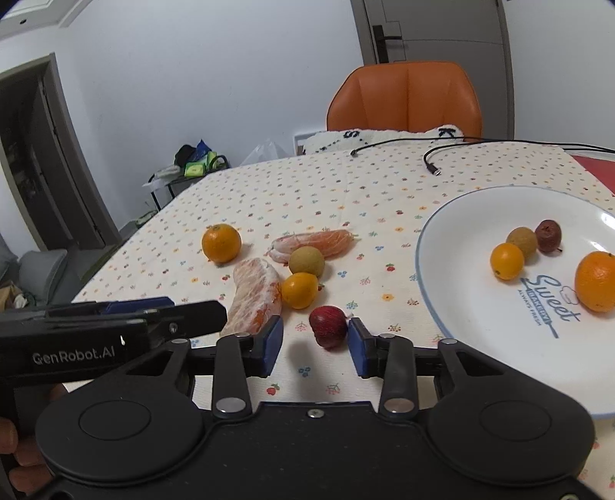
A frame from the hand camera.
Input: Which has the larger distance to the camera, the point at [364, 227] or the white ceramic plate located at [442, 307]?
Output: point at [364, 227]
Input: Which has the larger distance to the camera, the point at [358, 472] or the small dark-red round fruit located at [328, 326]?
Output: small dark-red round fruit located at [328, 326]
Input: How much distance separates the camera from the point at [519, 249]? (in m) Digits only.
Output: 0.157
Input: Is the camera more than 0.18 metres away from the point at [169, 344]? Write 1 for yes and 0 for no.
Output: 0
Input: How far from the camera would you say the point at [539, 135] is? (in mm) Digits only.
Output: 1023
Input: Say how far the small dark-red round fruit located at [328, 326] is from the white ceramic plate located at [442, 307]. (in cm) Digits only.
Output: 6.3
